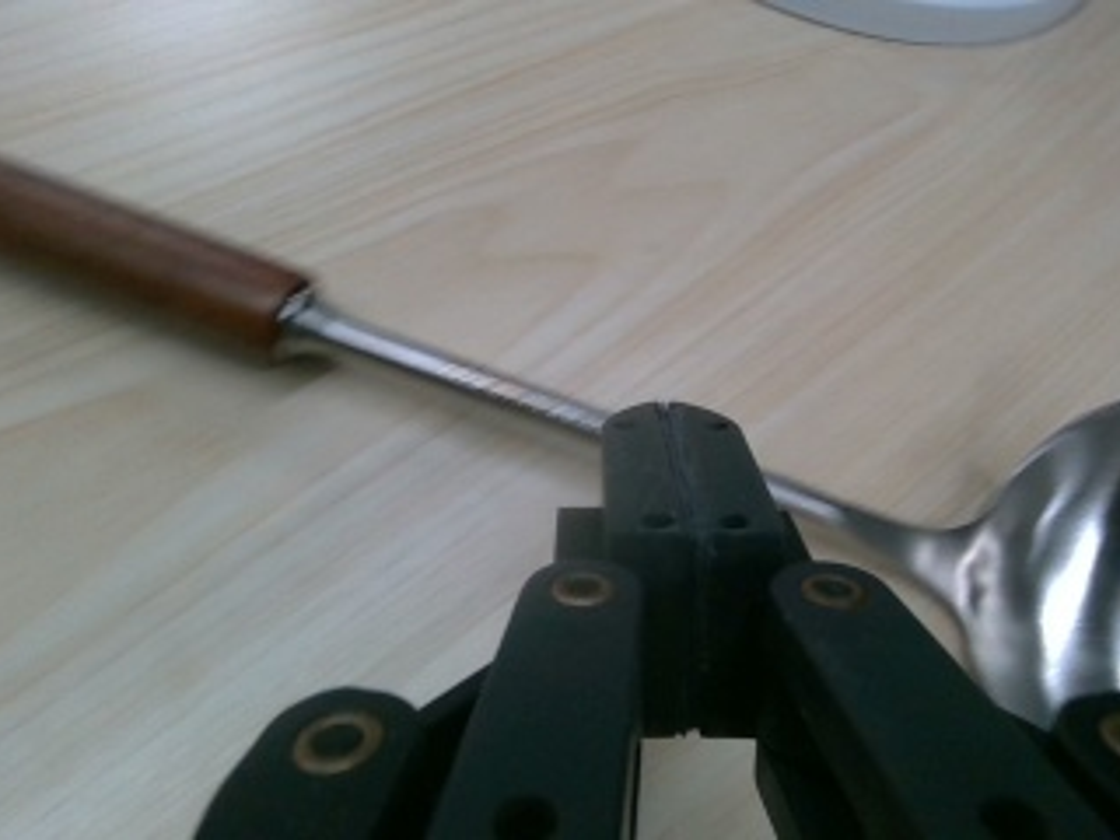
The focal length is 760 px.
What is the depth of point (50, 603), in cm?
11.7
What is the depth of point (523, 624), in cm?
6.5
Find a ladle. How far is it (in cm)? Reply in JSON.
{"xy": [1083, 621], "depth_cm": 10.8}
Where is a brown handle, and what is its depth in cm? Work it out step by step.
Pixel: (162, 264)
Edges: (52, 262), (79, 193)
Apparent size = √((79 - 52)² + (262 - 193)²) = 74 px
Physical size ≈ 1.3 cm
Depth = focal length × physical size / apparent size = 760 × 1.3 / 74 = 13.4 cm
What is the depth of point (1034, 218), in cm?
19.5
